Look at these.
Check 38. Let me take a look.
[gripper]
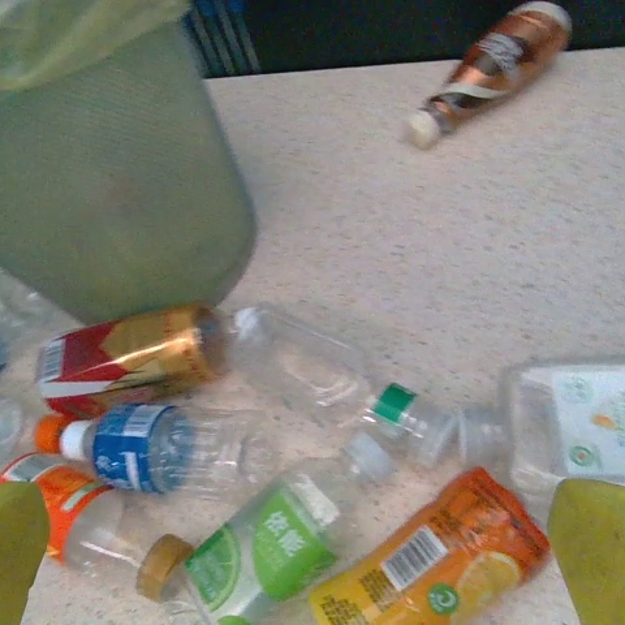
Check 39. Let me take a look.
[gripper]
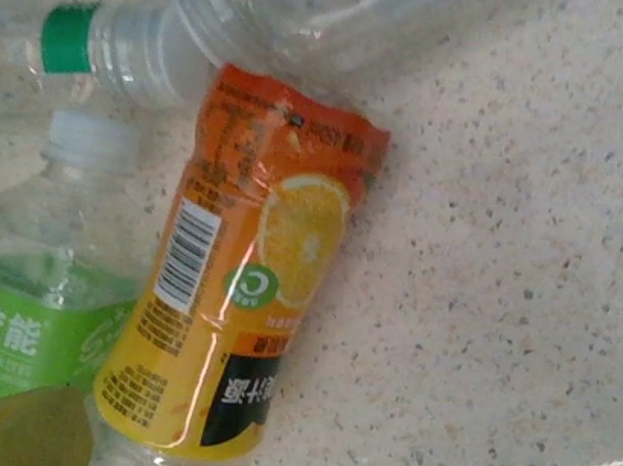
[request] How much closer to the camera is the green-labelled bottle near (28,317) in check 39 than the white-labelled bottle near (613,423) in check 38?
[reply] 7.8 cm
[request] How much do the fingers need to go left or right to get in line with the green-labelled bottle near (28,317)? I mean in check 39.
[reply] left: 11.9 cm
